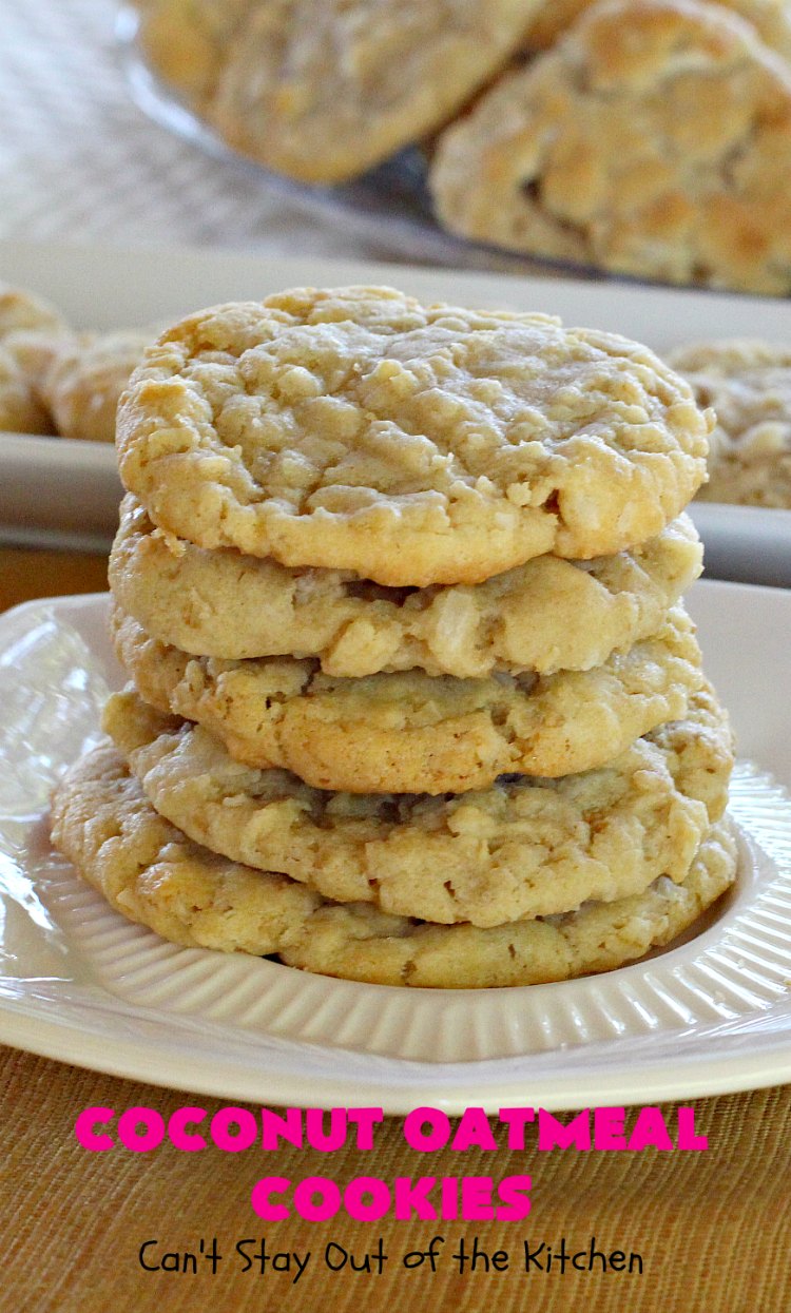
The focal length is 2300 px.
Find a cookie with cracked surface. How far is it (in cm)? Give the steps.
Position in the image: (346, 931)
Edge pixels: (57, 847), (667, 942)
Size in the image = sqrt((667 - 57)**2 + (942 - 847)**2) = 617 px
Physical size ~ 7.3 cm
Distance = focal length * physical size / size in the image = 2300 * 7.3 / 617 = 27.2 cm
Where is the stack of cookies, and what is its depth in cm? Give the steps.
Position in the image: (405, 644)
Edge pixels: (358, 288), (452, 986)
Size in the image = sqrt((452 - 358)**2 + (986 - 288)**2) = 704 px
Physical size ~ 8.3 cm
Distance = focal length * physical size / size in the image = 2300 * 8.3 / 704 = 27.1 cm
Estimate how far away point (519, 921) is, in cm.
27.2
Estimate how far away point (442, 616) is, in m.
0.260
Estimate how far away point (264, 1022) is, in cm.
25.7
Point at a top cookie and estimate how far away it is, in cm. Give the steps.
Position in the image: (406, 435)
Edge pixels: (122, 424), (706, 450)
Size in the image = sqrt((706 - 122)**2 + (450 - 424)**2) = 585 px
Physical size ~ 6.8 cm
Distance = focal length * physical size / size in the image = 2300 * 6.8 / 585 = 26.7 cm
